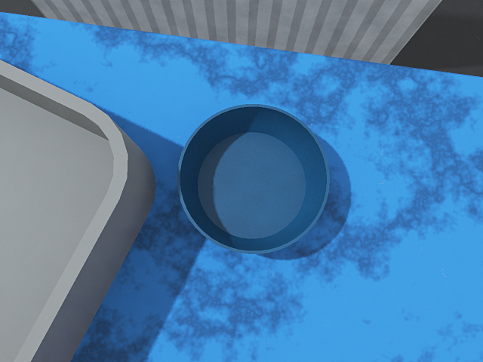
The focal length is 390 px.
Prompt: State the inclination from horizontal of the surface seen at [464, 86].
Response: 0 deg

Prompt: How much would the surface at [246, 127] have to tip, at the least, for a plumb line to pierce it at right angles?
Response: 64 deg

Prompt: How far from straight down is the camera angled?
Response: 10 deg

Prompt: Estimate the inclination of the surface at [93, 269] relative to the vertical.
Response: 0 deg

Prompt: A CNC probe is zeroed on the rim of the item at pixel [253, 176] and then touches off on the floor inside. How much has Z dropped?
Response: 2.8 cm

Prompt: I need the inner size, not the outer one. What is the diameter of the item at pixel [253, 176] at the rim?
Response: 8.8 cm

